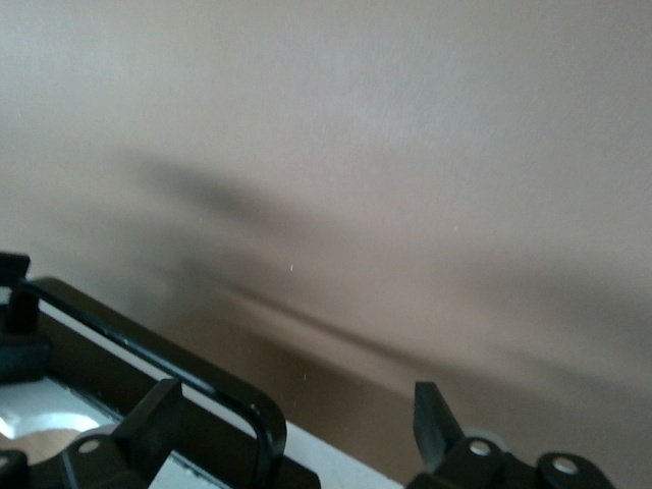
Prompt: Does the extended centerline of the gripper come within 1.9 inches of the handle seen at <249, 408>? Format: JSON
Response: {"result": true}

